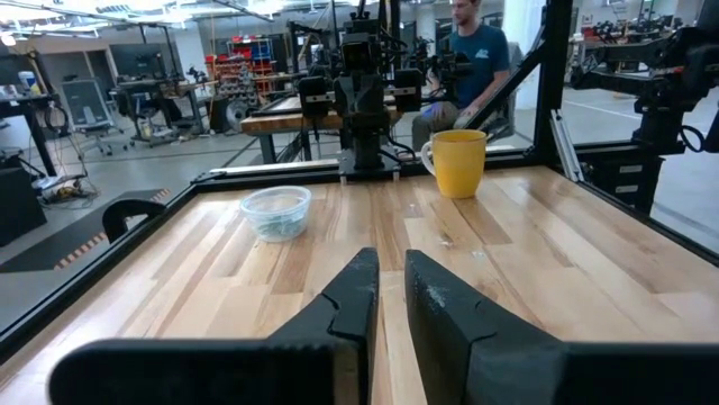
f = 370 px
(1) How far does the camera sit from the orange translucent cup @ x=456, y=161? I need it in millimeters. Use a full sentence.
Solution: In camera coordinates, the orange translucent cup @ x=456, y=161 has a depth of 585 millimeters.
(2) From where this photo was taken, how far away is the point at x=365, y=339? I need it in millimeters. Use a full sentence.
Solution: From the viewpoint of this photo, the point at x=365, y=339 is 61 millimeters away.
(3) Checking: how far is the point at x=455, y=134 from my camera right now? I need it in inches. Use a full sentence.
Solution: The camera sees the point at x=455, y=134 at a depth of 24.4 inches.
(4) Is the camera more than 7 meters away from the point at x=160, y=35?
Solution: no
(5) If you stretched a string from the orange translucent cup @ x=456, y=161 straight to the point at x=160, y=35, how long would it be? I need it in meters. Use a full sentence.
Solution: The 3D distance between the orange translucent cup @ x=456, y=161 and the point at x=160, y=35 comes to 5.206 meters.
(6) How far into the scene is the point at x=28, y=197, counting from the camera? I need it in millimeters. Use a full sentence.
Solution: The point at x=28, y=197 sits 2988 millimeters from the camera.
